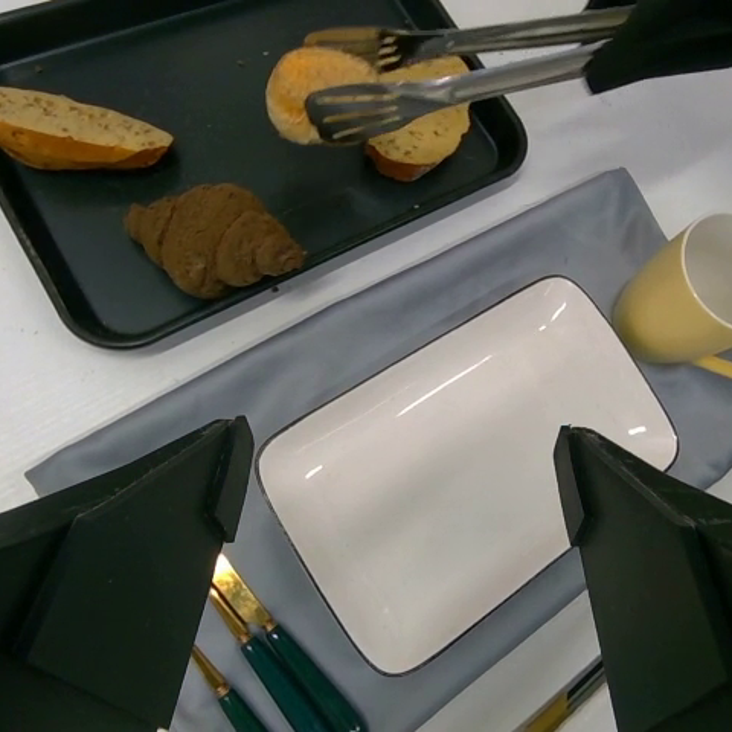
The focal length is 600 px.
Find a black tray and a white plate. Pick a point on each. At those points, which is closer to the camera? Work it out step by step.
Black tray: pixel (182, 64), depth ≈ 42.2 cm
White plate: pixel (412, 491), depth ≈ 36.1 cm
Depths: 36.1 < 42.2
Closer to the camera: white plate
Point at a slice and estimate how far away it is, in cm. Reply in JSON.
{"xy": [46, 130], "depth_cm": 34.9}
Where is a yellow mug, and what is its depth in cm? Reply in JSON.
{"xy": [717, 290], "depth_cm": 40.9}
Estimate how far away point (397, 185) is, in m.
0.435
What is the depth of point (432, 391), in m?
0.378
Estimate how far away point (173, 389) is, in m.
0.353
